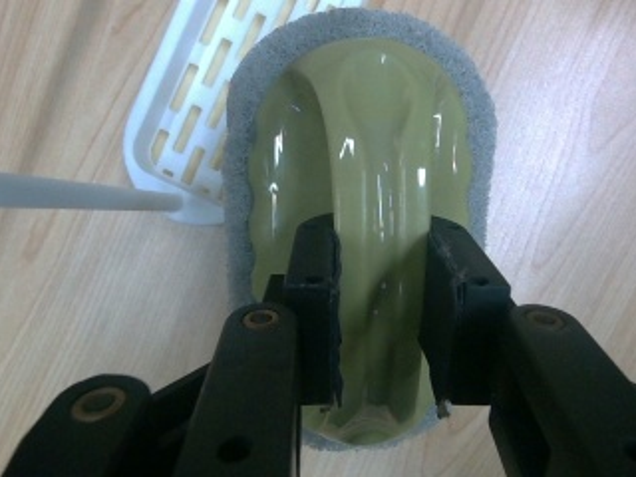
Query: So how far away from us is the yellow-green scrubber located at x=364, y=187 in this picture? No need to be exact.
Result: roughly 9 cm
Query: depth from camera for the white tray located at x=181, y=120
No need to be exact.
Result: roughly 19 cm
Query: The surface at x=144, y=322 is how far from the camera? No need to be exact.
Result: roughly 22 cm
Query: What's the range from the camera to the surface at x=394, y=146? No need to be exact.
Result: roughly 9 cm
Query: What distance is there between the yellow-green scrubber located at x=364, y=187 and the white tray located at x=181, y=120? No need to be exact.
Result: roughly 13 cm
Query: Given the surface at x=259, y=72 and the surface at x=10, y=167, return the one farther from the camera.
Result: the surface at x=10, y=167
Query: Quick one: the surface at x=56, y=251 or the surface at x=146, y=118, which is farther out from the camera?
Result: the surface at x=56, y=251
